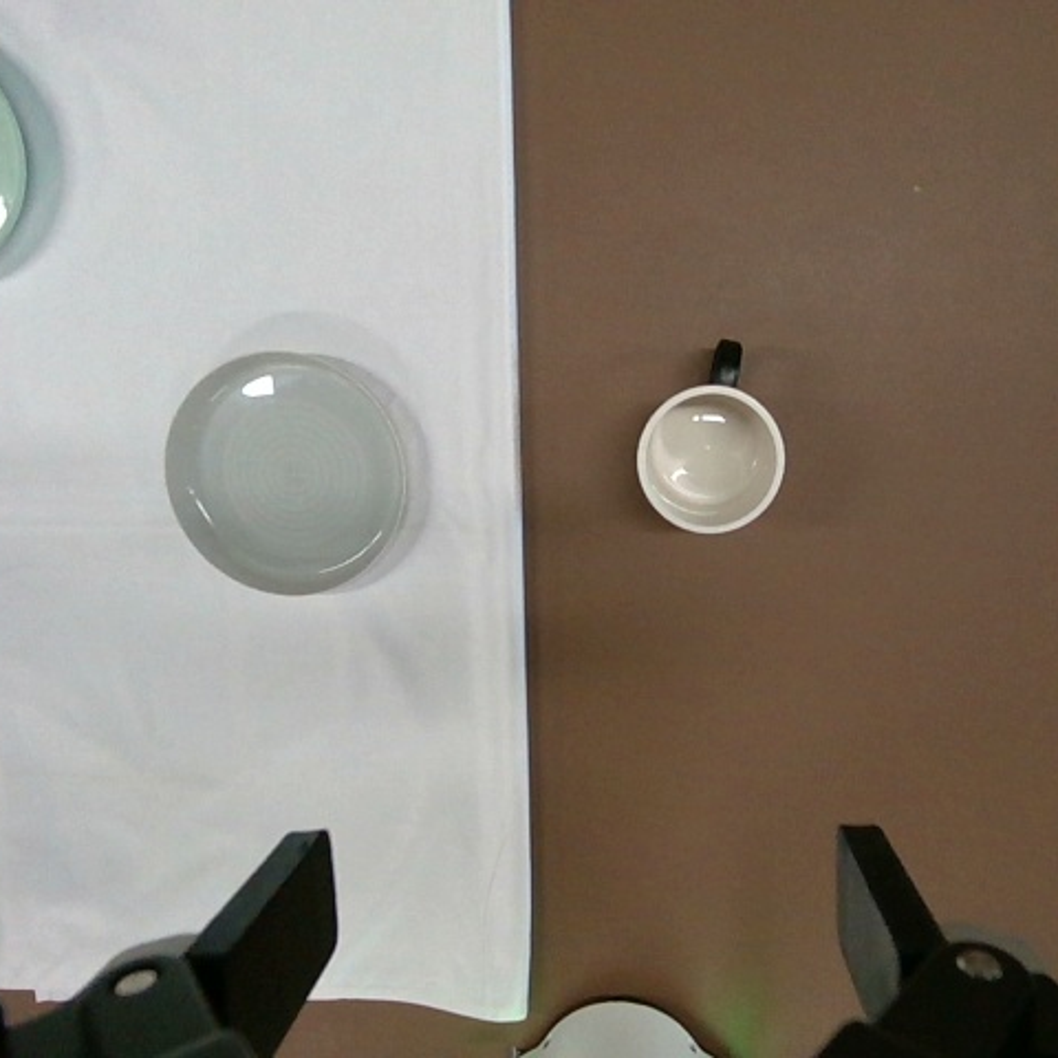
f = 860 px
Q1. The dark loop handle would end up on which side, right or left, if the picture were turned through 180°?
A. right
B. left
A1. B.

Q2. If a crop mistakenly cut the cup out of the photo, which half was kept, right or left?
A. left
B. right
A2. A.

